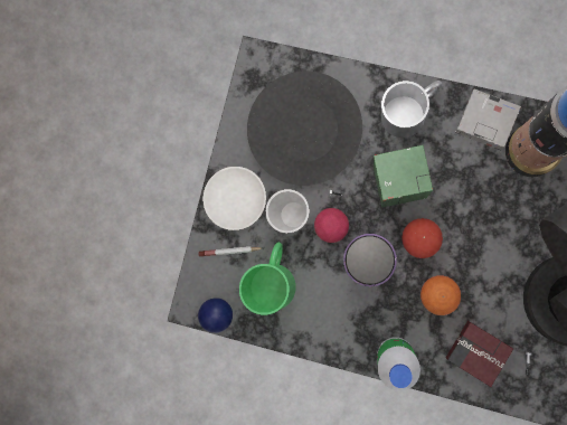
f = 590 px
Estimate depth: the box @ (488, 120). (in centimeters) 93.3
Estimate depth: the ball @ (331, 225). (in centimeters) 92.9
distance camera point (298, 113)
(in centimeters) 100.6
What is the Euclidean distance between the plate @ (304, 128) and the ball @ (331, 225)? (in centimeters) 18.4
Could you estimate how far the plate @ (304, 128) is from the camera? (in centimeters) 100.3
